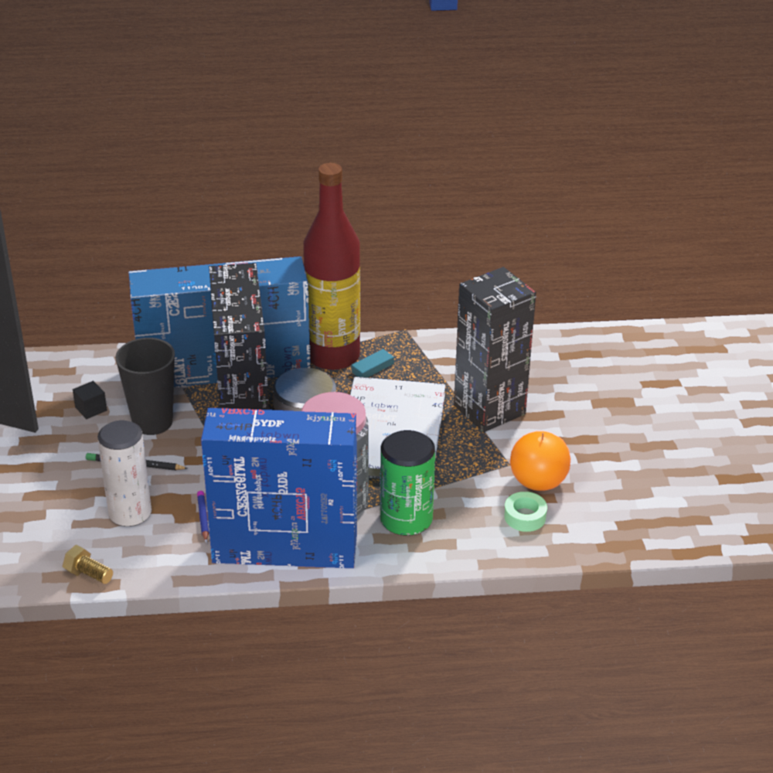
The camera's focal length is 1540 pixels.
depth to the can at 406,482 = 183 cm
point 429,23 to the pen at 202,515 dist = 294 cm
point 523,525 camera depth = 189 cm
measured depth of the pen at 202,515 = 190 cm
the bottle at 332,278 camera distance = 205 cm
